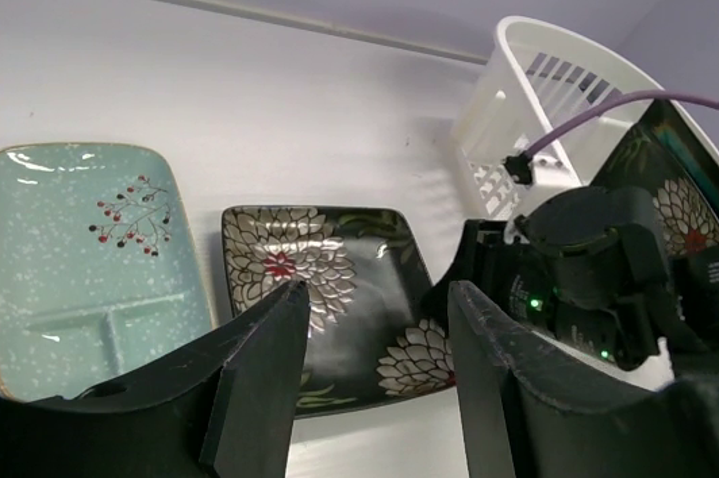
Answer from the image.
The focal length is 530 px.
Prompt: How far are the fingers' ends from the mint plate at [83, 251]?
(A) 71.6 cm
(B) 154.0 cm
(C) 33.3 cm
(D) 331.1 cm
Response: C

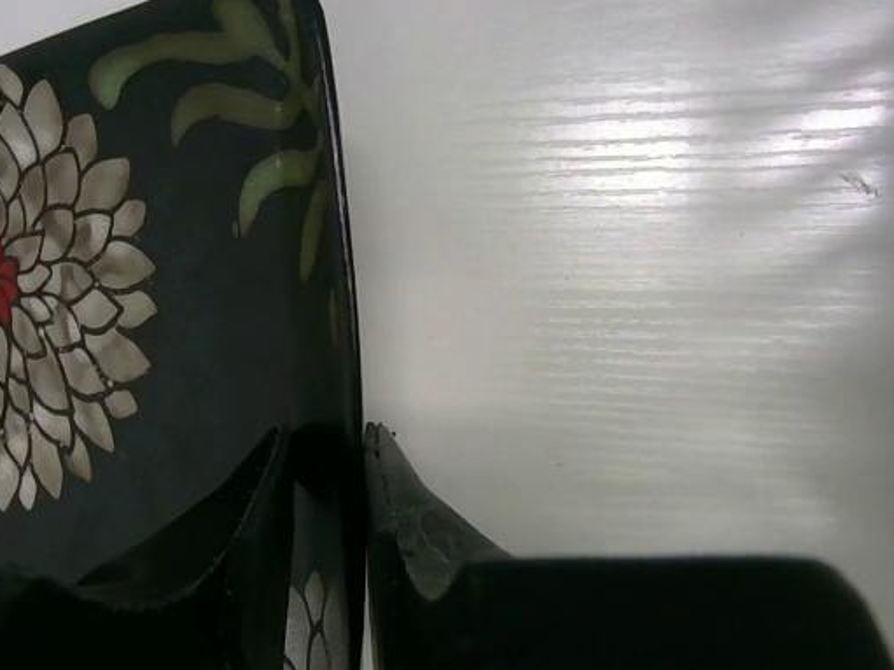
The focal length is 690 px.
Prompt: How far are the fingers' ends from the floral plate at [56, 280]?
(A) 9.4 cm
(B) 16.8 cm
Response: A

